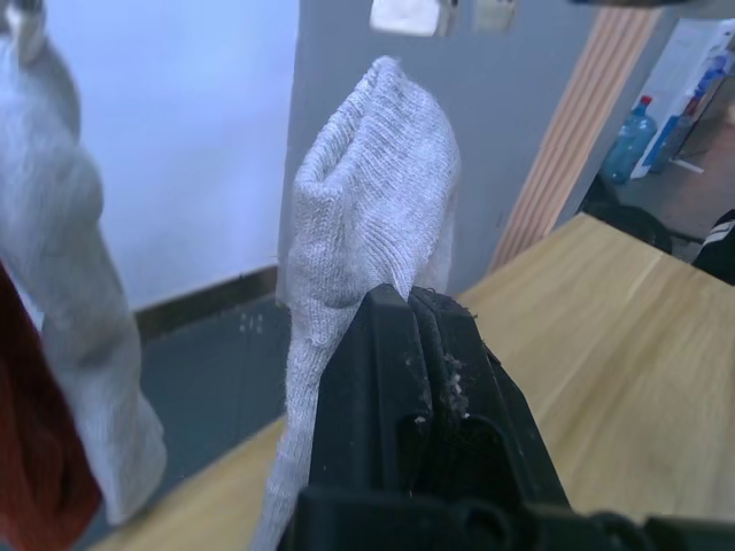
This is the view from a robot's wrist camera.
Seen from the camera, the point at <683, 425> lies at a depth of 313 mm.
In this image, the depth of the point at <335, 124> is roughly 107 mm.
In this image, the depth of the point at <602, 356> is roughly 358 mm.
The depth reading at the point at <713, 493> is 274 mm.
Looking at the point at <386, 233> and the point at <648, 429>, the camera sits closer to the point at <386, 233>.
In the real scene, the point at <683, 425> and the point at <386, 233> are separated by 323 mm, point to point.
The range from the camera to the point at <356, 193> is 104 mm.
